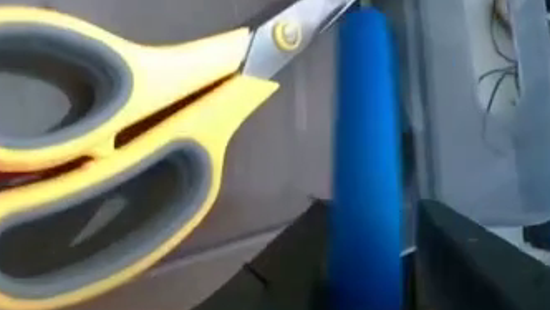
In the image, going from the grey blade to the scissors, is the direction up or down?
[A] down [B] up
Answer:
A
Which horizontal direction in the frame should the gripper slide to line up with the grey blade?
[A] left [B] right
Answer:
A
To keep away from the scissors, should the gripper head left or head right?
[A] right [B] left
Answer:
A
